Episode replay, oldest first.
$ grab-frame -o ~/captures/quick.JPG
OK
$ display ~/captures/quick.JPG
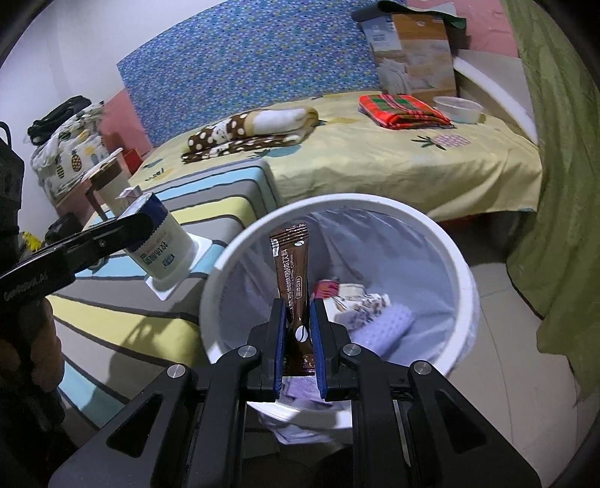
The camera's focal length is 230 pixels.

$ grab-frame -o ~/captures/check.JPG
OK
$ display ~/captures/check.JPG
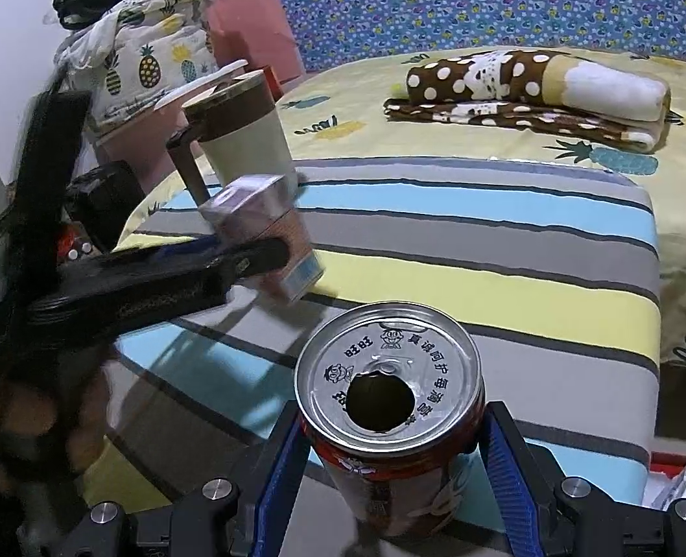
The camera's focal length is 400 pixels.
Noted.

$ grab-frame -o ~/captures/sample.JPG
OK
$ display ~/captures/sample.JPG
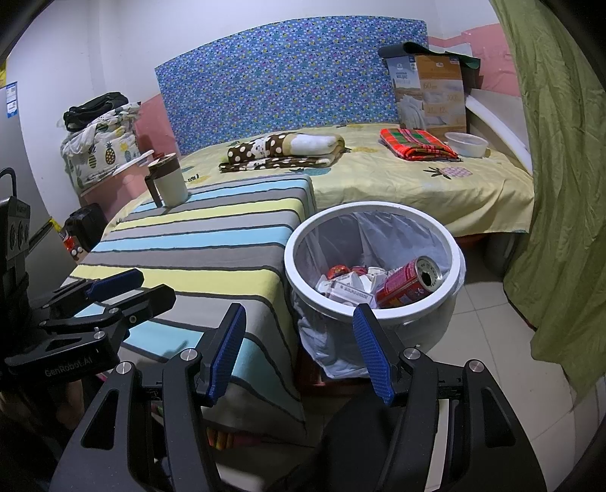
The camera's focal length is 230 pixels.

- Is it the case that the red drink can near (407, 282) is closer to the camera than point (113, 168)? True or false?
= true
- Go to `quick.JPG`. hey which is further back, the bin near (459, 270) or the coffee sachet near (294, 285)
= bin
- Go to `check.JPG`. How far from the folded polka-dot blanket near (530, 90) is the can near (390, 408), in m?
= 0.626
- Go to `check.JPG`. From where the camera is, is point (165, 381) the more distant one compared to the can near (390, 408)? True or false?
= true
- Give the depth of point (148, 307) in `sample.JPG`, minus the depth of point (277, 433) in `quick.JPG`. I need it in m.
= -0.064
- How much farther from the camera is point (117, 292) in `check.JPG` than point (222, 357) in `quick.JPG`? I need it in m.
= 0.055
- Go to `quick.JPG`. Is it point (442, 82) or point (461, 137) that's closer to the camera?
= point (461, 137)
